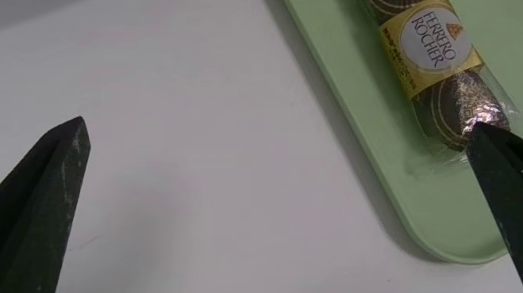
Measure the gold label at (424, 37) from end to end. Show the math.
Physical span ≈ 4.2 cm
Endpoints: (410, 8), (444, 78)
Span in the image = √((444 − 410)² + (78 − 8)²) = 78 px
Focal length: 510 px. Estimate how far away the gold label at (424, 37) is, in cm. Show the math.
Depth = focal length × physical span ÷ span in the image = 510 × 4.2 ÷ 78 = 27.5 cm
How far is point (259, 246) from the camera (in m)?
0.26
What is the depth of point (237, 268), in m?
0.26
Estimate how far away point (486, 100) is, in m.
0.26
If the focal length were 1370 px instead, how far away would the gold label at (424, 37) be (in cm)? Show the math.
Depth = focal length × physical span ÷ span in the image = 1370 × 4.2 ÷ 78 = 73.8 cm
